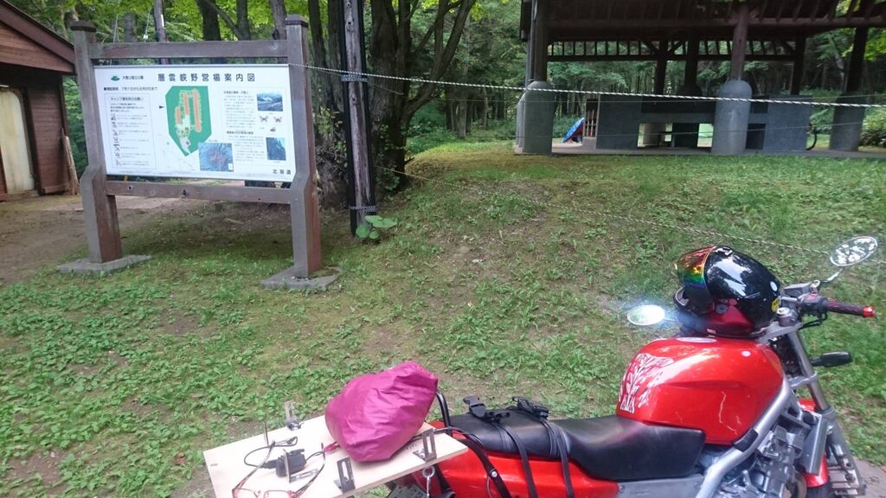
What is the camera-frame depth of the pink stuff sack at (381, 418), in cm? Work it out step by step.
Edges: (343, 450), (425, 368)
Physical size across the line of sight ≈ 33.6 cm
Apparent size = sqrt((425 - 343)^2 + (450 - 368)^2) = 116 px
Focal length ≈ 570 px
Distance = focal length * physical size / apparent size = 570 * 33.6 / 116 = 165.1 cm
